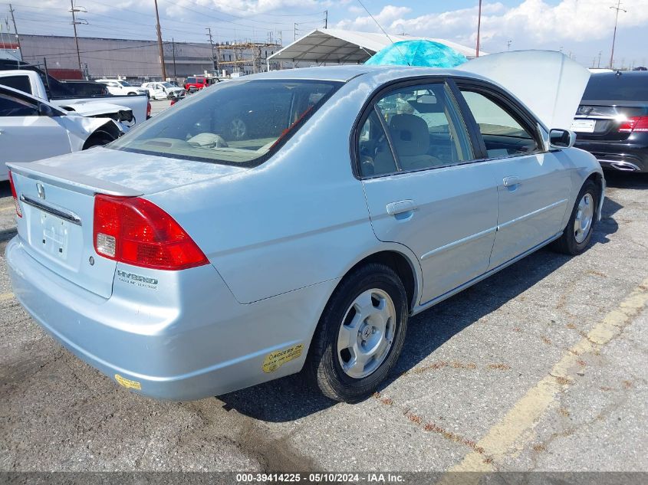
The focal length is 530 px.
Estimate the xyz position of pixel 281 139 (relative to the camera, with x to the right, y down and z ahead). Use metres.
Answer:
(-0.20, -0.47, 2.44)

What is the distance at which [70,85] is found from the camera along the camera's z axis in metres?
13.2

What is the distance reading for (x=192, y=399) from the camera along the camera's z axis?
2.11 metres

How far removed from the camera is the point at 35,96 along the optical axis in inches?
320

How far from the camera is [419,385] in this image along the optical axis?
2.89m

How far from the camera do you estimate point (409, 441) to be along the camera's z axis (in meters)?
2.45

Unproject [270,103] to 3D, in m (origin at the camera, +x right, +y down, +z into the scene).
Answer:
(-0.29, -0.75, 2.87)

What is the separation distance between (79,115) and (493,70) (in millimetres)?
6669

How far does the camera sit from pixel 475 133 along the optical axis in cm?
335

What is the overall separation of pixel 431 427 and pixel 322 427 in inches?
20.5

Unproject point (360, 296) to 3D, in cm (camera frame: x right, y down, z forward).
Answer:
(18, 26, 258)

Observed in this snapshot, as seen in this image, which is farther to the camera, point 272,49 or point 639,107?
point 272,49

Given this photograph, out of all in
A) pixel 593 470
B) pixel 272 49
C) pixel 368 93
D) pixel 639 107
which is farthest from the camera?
pixel 272 49

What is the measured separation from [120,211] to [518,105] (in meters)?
3.06

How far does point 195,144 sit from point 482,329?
2.18m

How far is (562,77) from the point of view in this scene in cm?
652

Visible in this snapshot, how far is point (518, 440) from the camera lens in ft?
8.07

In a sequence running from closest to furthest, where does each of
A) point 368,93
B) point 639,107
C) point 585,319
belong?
point 368,93 → point 585,319 → point 639,107

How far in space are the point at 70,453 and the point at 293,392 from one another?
1.08 meters

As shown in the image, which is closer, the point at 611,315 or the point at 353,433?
the point at 353,433

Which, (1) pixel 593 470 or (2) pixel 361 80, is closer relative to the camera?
(1) pixel 593 470

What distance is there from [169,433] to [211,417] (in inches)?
8.4

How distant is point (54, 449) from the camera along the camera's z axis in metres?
2.37
